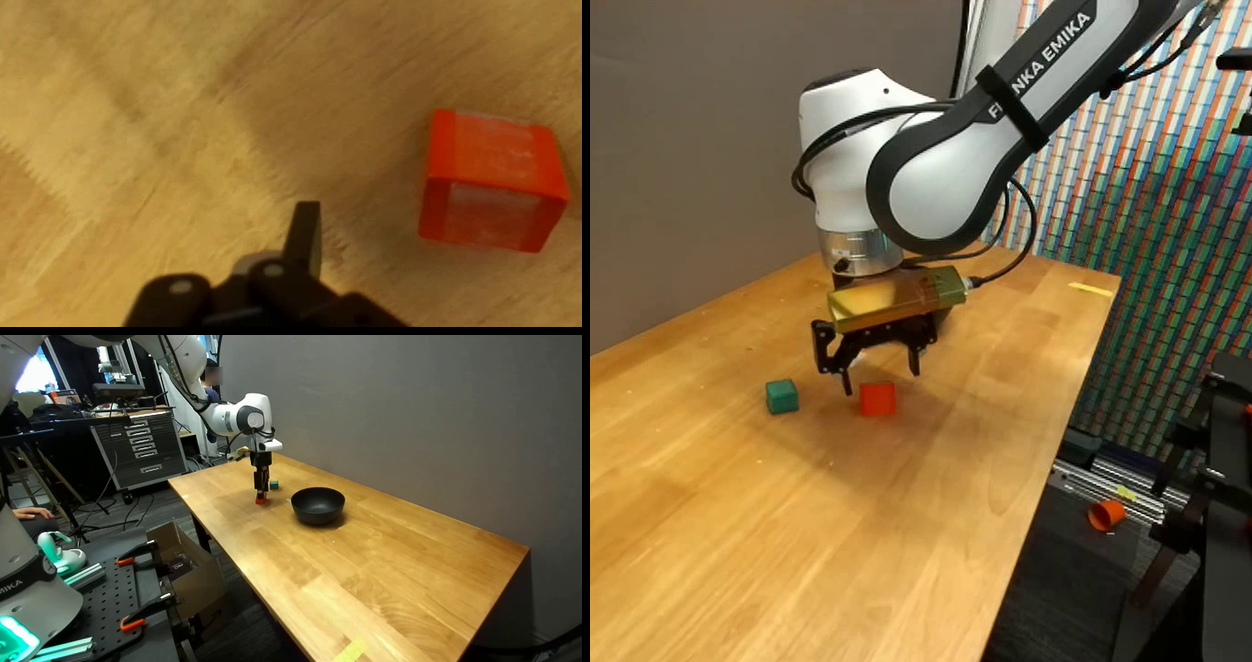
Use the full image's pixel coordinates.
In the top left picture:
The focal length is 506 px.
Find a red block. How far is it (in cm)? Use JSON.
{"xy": [495, 174], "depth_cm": 14.4}
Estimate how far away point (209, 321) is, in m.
0.106
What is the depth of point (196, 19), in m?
0.176
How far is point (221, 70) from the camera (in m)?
0.181
